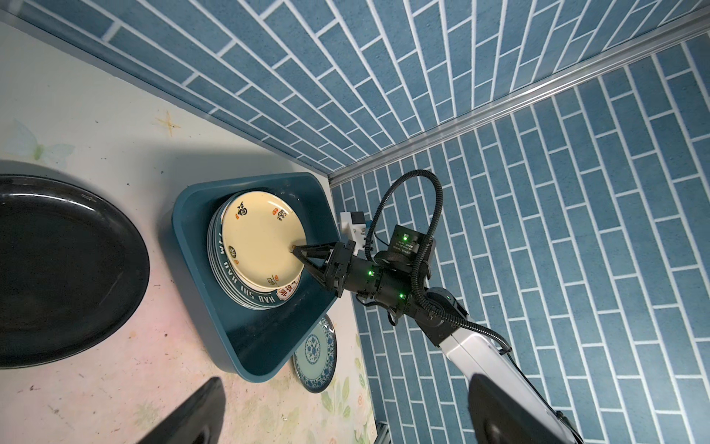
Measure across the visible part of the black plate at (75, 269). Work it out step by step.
True size ≈ 14.4 cm
Edges: (74, 186), (74, 353)
Apparent size = 353 - 186 = 167 px
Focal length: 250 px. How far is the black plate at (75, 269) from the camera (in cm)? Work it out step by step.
Depth = focal length × true size / apparent size = 250 × 14.4 / 167 = 21.6 cm
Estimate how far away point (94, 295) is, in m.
0.241
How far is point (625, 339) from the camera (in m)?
0.515
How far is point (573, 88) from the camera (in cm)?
56.2
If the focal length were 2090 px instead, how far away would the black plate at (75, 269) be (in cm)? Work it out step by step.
Depth = focal length × true size / apparent size = 2090 × 14.4 / 167 = 180.2 cm
